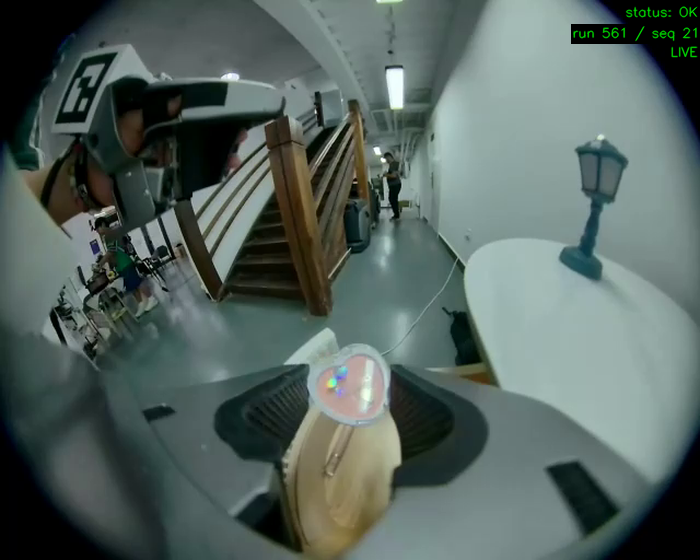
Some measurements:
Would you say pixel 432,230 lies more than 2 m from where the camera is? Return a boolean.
true
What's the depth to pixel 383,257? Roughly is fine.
about 2.1 m
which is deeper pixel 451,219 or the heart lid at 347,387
pixel 451,219
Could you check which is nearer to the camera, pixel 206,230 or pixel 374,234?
pixel 206,230
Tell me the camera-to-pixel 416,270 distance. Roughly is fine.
about 1.7 m
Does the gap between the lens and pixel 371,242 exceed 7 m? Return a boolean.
false
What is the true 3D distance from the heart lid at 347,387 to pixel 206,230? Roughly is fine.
about 2.2 m
